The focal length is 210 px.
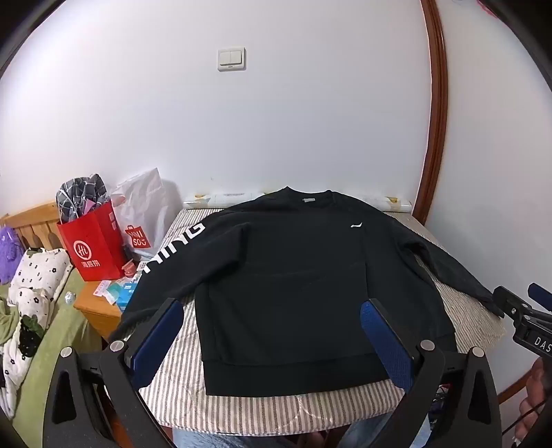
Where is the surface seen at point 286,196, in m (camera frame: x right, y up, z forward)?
(0.043, 0.108, 0.565)

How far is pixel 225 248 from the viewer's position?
1.402 feet

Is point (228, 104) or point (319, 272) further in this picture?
point (228, 104)

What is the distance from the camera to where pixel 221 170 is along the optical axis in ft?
1.916

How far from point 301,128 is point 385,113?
0.973 feet

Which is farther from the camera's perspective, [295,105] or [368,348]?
[295,105]

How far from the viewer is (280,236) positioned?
1.618 ft

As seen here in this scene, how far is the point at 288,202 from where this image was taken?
1.844ft

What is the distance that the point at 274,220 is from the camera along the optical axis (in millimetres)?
547

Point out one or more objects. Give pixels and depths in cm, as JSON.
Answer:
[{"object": "black long-sleeved sweatshirt", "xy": [283, 276], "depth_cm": 38.2}, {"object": "light switch", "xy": [232, 59], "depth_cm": 41.6}, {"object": "red paper bag", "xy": [93, 241], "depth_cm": 45.2}, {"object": "white bag", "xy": [145, 214], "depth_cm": 51.8}]

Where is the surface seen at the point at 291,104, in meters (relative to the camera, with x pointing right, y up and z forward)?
(0.055, 0.367, 0.503)

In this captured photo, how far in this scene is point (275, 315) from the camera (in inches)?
12.20

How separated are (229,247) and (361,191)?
0.481 metres

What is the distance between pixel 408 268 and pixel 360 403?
32.1 centimetres

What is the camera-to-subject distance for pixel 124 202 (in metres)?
0.473

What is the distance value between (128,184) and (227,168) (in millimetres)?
288

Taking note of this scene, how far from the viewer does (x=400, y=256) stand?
1.427 ft

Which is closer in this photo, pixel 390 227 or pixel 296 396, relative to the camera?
pixel 296 396
